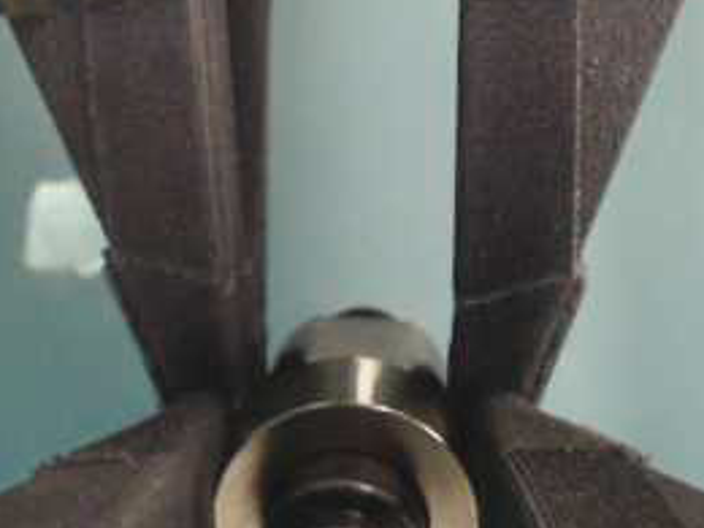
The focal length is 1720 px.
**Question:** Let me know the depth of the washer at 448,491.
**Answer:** 15.9 centimeters

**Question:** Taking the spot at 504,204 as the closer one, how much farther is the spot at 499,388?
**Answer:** 2.4 centimeters

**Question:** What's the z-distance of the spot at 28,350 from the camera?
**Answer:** 24.6 centimeters

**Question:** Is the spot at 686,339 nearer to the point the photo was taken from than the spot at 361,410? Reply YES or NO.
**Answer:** NO

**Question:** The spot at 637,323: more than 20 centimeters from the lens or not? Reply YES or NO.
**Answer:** YES

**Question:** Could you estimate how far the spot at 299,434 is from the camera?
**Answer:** 15.9 centimeters

